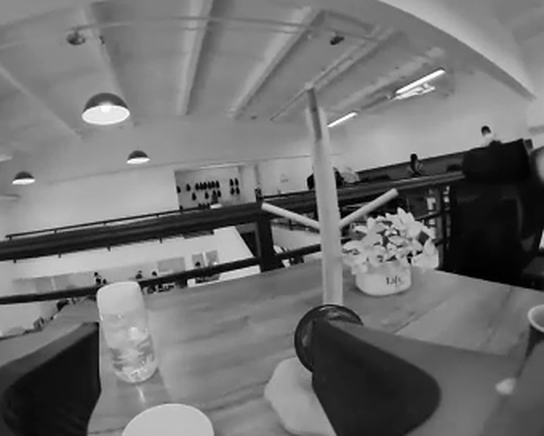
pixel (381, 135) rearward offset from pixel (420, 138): 0.95 meters
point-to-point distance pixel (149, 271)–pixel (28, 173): 4.62 meters
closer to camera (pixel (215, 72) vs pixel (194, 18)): pixel (194, 18)
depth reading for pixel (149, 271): 6.93 meters
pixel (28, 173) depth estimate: 3.59 meters
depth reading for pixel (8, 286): 4.02 meters
